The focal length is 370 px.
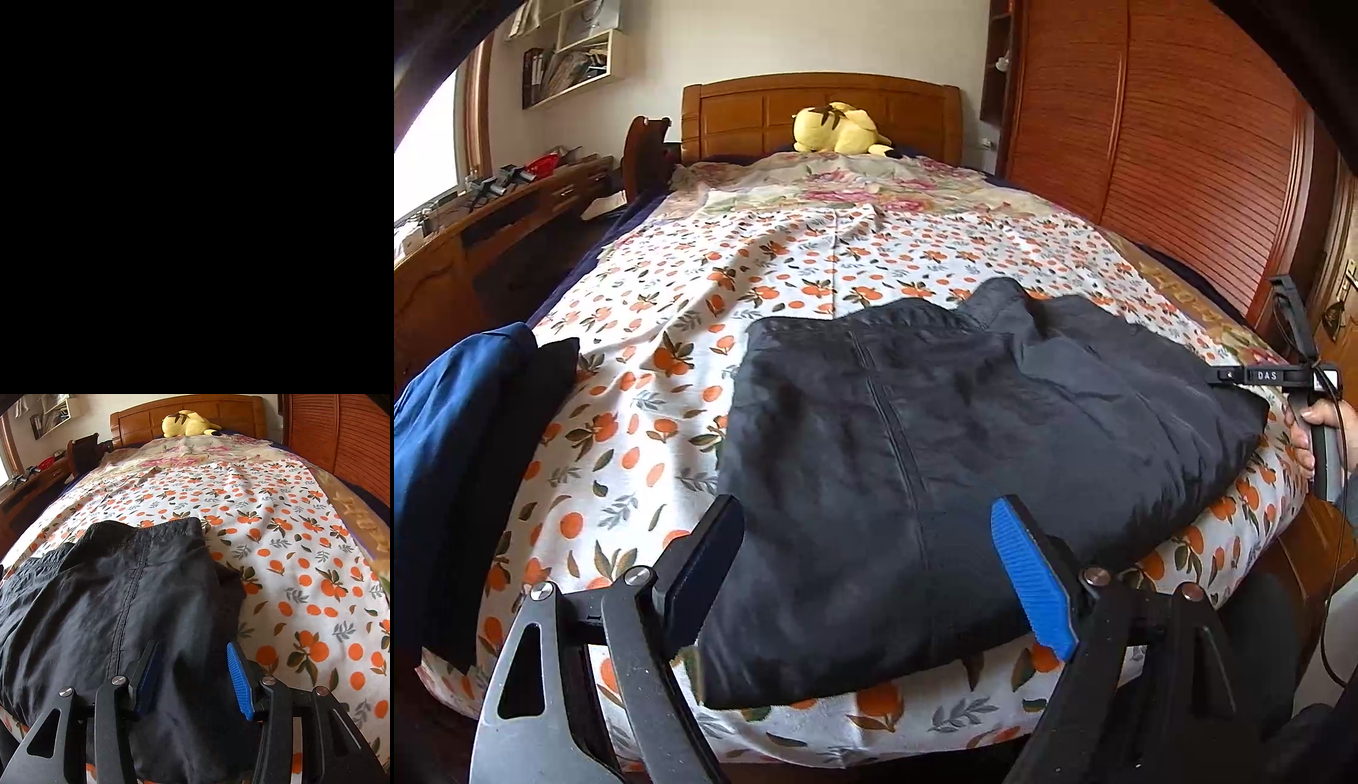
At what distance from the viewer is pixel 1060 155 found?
1.071 m

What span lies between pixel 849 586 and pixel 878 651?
2.9cm

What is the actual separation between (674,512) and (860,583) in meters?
0.126

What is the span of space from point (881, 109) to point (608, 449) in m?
1.932

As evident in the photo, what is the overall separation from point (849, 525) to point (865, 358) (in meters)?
0.149

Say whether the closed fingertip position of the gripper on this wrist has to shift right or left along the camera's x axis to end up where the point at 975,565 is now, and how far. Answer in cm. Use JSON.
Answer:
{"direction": "right", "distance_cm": 4.6}

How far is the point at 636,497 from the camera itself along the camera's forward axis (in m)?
0.209

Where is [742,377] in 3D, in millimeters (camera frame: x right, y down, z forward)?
(-85, -19, 243)

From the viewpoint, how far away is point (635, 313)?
1.344 feet

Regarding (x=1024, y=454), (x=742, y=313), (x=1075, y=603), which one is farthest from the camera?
(x=742, y=313)

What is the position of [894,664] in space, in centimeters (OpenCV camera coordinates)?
(1.0, 10.1, 12.0)

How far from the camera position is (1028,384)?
10.50 inches

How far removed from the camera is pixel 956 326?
0.345m

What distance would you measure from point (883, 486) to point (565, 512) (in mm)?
220

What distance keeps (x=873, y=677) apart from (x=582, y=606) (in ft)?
0.362

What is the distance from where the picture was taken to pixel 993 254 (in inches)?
24.62

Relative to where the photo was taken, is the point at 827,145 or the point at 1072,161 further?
the point at 827,145

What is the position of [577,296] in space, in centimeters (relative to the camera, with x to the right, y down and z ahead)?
(-46.8, -17.6, 44.7)

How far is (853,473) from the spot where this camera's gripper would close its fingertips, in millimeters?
52

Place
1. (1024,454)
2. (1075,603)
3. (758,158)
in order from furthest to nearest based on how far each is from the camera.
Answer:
(758,158) → (1024,454) → (1075,603)

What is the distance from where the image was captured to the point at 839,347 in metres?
0.290

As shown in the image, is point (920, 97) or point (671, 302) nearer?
point (671, 302)

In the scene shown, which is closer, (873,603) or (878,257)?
(873,603)

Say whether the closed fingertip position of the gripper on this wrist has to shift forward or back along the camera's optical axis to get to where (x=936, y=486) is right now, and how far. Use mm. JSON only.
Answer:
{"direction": "forward", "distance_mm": 47}

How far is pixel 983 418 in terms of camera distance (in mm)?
229

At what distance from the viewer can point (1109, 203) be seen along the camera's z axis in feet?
3.034

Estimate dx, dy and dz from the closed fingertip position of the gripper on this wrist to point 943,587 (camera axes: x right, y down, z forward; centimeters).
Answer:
(3.1, 3.9, 0.5)
